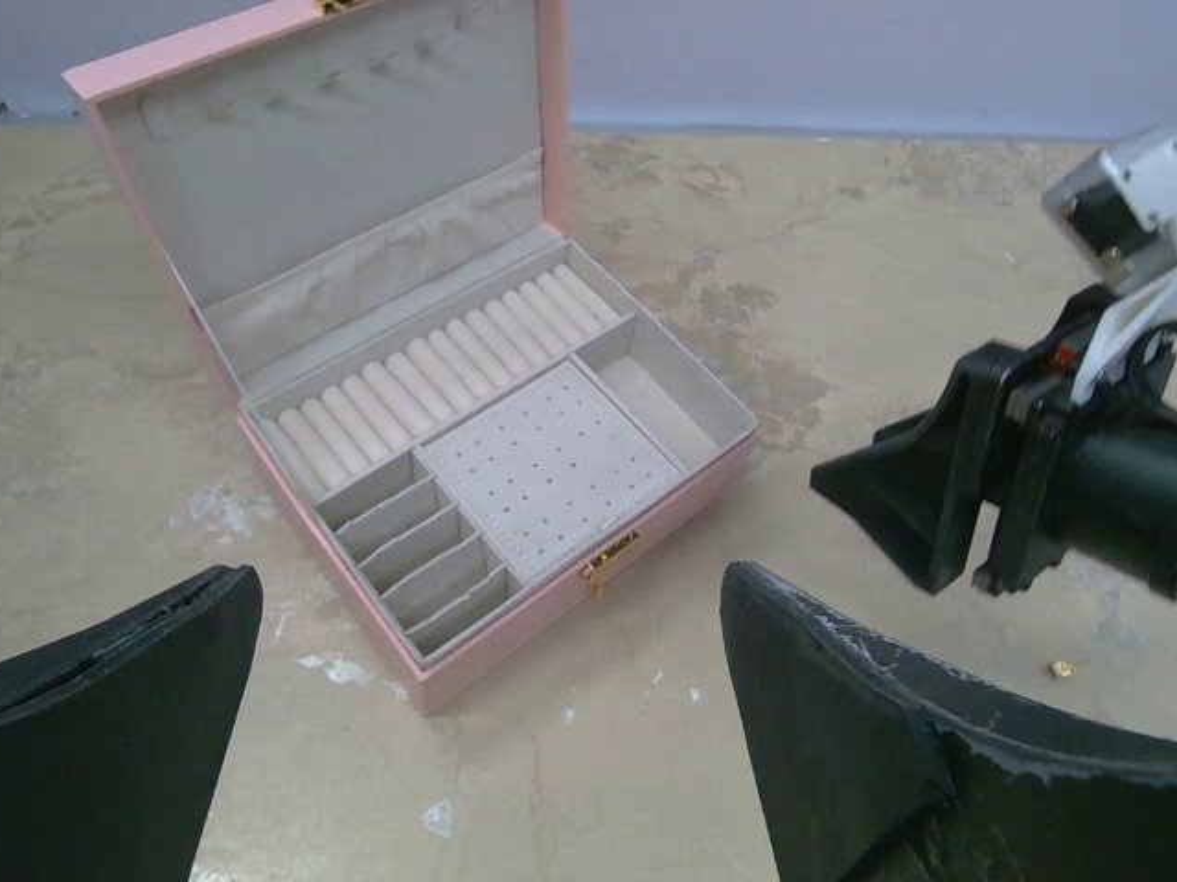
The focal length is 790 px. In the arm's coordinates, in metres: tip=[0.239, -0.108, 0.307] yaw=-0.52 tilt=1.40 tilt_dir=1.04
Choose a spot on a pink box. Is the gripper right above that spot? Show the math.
Pink box: pixel (497, 432)
Spot straight below the gripper: (460, 813)
Gap right in the image ≈ 0.010 m
Gap up in the image ≈ 0.176 m
Image right, in the arm's axes = (cos(yaw), sin(yaw)) = (cos(-0.52), sin(-0.52)) = (0.868, -0.497)
Image up, in the arm's axes = (-sin(yaw), cos(yaw)) = (0.497, 0.868)
Move = gap right × image right + gap up × image up = 0.010 × (0.868, -0.497) + 0.176 × (0.497, 0.868) = (0.096, 0.148) m
New position = tip + move = (0.239, -0.108) + (0.096, 0.148) = (0.335, 0.040) m
Length of the move = √(0.096² + 0.148²) = 0.176 m
Lined up (within 0.02 m)? 0.176 ≥ 0.02, so no
